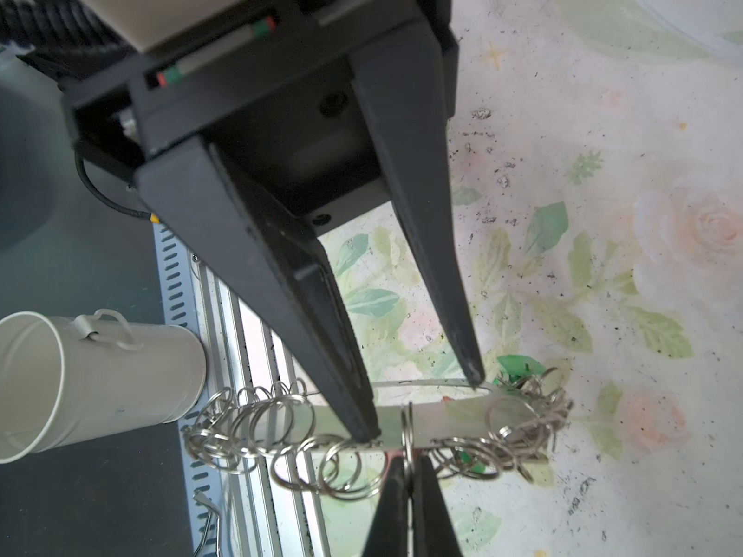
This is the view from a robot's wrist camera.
Identify whether the white tin cup seen at (74,385) is left or right of the gripper in the image.
=> left
In this picture, how far from the camera is the white tin cup seen at (74,385)?
=> about 21.1 cm
